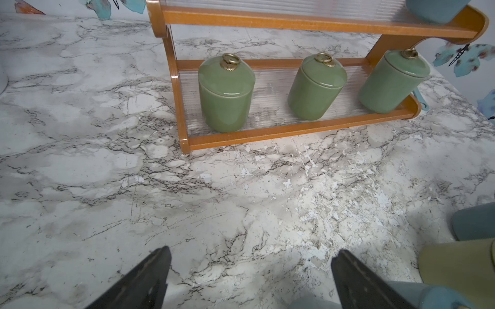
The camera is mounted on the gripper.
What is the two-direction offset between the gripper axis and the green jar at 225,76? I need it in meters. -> left: 0.029 / up: 0.075
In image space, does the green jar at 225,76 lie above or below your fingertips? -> above
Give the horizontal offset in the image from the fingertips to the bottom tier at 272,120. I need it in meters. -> right: 0.042
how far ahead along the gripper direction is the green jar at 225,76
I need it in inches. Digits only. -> 6.6
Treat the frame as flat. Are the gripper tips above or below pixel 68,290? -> above
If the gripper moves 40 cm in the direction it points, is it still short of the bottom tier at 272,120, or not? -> no
